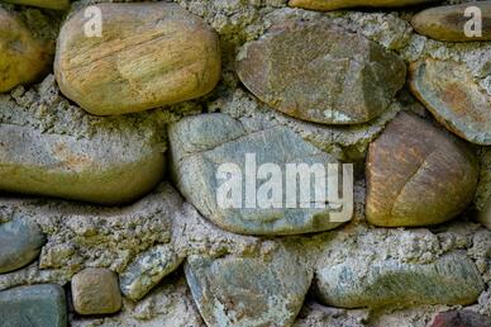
1. What's the length of the vector from the brown stone located at (320, 72) to the green-tinged stone located at (247, 159)?
13 centimeters
2. How big is the green-tinged stone located at (247, 159) along its longest side?
23 centimeters
3. Determine the length of the brown stone located at (320, 72).
19 centimeters
